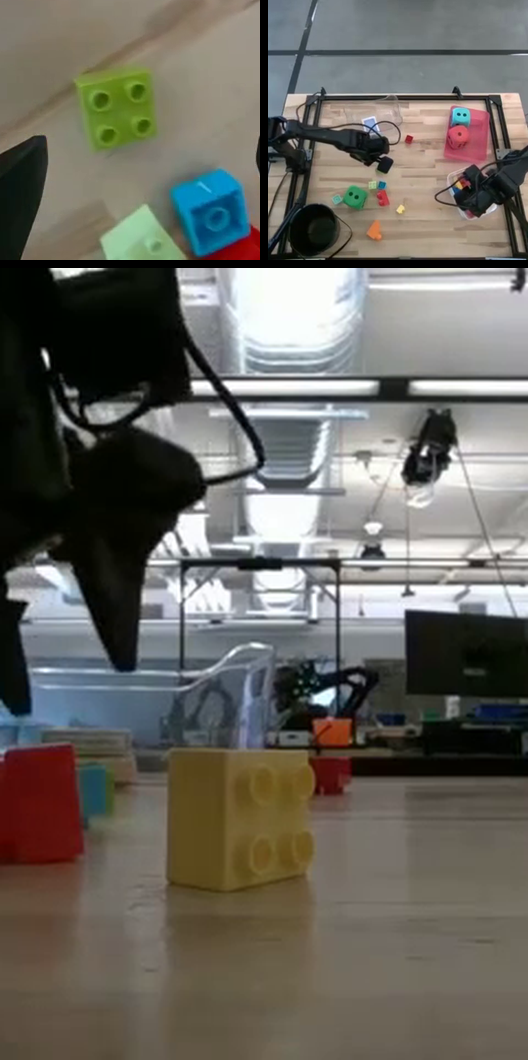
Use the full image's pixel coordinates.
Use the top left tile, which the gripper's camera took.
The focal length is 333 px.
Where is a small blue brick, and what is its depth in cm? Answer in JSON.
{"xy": [209, 209], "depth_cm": 17.0}
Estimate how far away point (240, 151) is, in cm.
19.3
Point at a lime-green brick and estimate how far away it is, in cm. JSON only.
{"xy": [115, 106], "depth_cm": 14.3}
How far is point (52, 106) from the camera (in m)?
0.156
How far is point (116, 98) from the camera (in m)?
0.142
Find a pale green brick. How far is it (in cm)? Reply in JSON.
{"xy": [142, 240], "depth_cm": 16.4}
